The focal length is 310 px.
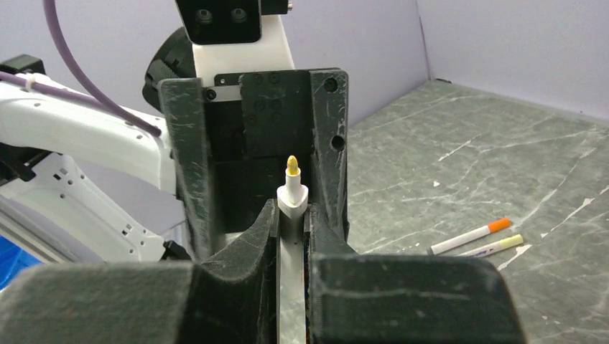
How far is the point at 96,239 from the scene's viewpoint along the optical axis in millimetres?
399

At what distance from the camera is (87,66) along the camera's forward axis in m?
0.57

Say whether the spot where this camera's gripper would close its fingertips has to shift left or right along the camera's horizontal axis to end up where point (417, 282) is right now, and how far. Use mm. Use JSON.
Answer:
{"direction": "right", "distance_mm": 17}

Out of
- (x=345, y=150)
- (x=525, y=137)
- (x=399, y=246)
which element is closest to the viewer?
(x=345, y=150)

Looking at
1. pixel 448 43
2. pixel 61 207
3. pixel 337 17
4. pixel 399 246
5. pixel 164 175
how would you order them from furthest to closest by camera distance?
1. pixel 448 43
2. pixel 337 17
3. pixel 399 246
4. pixel 61 207
5. pixel 164 175

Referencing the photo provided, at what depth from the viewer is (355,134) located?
79.7 centimetres

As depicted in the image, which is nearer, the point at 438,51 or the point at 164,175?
the point at 164,175

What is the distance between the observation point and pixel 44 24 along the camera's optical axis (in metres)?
0.53

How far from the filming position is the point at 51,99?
0.956 ft

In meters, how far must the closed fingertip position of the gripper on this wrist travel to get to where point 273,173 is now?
0.05

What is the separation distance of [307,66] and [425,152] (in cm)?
33.6

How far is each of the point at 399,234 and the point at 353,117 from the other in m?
0.42

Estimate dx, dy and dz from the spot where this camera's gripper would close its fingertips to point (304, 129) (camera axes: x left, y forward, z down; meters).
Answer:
(-0.003, 0.039, -0.044)

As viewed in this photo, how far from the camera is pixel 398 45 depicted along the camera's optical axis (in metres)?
0.81

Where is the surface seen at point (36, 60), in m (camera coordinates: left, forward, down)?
(0.282, 0.318, -0.114)

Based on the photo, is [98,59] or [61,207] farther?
[98,59]

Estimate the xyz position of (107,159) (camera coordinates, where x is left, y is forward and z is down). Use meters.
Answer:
(0.199, 0.303, -0.011)

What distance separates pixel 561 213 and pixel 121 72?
2.550ft

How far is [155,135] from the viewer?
0.30 m

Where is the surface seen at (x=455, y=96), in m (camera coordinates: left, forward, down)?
(-0.354, 0.754, -0.181)

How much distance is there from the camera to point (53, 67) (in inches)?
21.90

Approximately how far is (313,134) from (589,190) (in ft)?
1.55

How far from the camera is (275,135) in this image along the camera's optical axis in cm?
18.7

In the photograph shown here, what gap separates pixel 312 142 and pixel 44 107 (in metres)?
0.26

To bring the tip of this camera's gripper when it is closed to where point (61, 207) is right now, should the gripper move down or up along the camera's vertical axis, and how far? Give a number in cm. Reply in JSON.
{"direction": "down", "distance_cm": 2.5}

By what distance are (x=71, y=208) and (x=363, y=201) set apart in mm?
452
